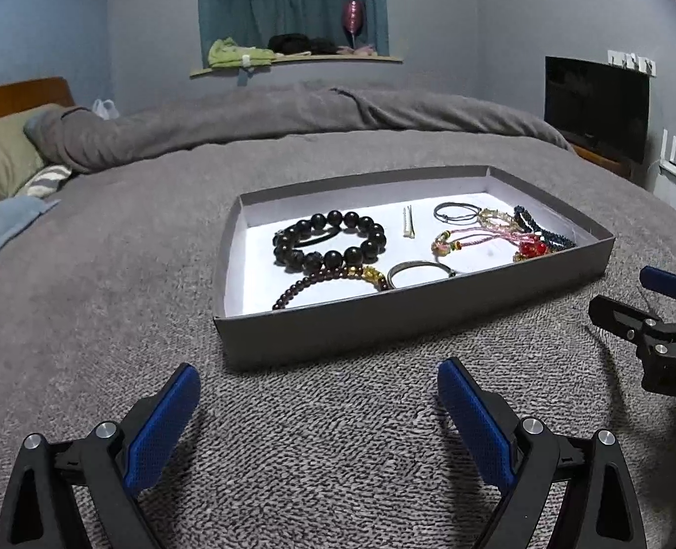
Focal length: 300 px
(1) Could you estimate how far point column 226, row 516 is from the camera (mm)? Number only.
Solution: 78
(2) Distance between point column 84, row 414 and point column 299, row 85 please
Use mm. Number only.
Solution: 1341
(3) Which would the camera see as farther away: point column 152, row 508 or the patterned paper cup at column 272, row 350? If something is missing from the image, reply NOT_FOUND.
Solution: NOT_FOUND
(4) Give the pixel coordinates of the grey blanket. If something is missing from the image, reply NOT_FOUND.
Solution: column 123, row 300
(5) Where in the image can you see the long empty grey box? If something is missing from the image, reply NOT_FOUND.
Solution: NOT_FOUND
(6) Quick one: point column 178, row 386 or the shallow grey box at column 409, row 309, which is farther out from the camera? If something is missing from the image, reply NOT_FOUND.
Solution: shallow grey box at column 409, row 309
